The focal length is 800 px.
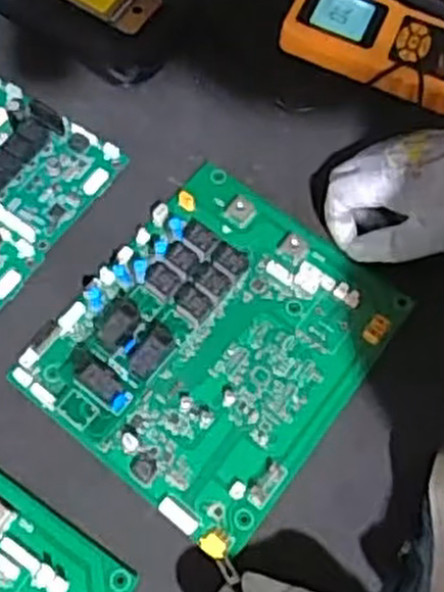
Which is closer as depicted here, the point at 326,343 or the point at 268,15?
the point at 326,343

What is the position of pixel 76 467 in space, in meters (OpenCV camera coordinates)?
(-0.087, 0.101, 0.489)

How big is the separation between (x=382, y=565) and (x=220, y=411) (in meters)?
0.127

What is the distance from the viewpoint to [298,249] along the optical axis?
0.535m

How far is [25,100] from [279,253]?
216 mm

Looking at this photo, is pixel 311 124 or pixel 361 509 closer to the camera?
pixel 361 509

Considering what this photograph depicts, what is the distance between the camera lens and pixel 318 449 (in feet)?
1.603

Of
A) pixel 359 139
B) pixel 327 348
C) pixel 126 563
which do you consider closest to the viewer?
pixel 126 563

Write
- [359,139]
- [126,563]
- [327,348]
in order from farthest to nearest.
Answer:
[359,139]
[327,348]
[126,563]

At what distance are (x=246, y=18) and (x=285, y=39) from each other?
33 mm

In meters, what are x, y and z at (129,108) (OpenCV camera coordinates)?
(-0.068, -0.137, 0.575)

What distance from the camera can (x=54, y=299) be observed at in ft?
1.701

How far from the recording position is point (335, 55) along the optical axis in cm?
57.9

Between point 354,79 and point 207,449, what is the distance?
289 millimetres

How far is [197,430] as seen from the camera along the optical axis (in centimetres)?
49.0

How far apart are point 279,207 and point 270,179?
0.93 inches

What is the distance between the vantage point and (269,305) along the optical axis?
523 millimetres

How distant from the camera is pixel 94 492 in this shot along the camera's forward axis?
0.483 metres

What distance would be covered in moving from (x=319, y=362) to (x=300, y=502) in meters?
0.084

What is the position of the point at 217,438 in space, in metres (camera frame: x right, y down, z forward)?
(-0.003, 0.083, 0.489)

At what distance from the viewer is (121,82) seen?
0.583 m

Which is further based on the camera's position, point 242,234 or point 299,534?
point 242,234

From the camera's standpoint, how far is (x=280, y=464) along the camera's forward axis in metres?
0.484
